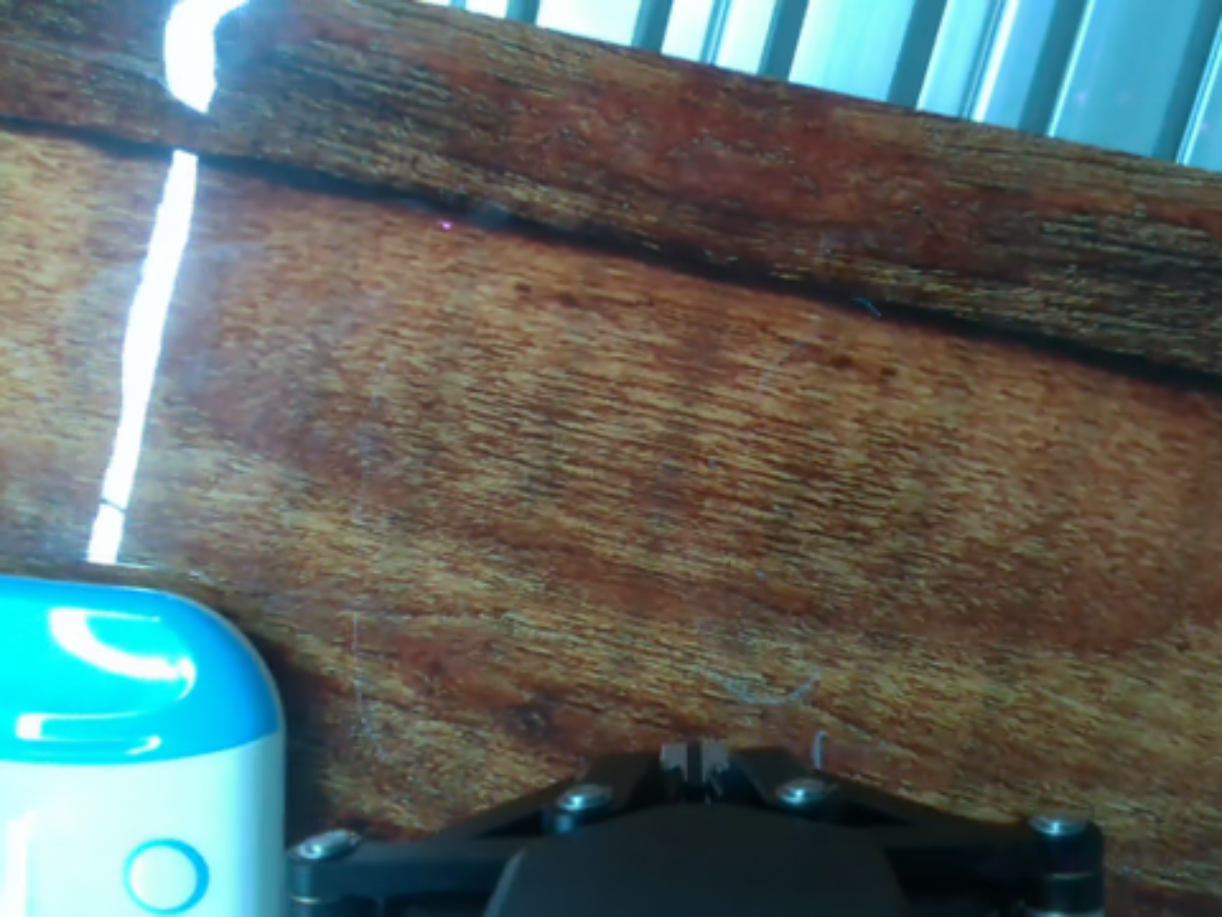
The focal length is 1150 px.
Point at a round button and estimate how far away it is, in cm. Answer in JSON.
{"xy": [161, 874], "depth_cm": 36.7}
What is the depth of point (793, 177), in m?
0.352
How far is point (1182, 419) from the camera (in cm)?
35.0
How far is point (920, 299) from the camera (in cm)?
35.3
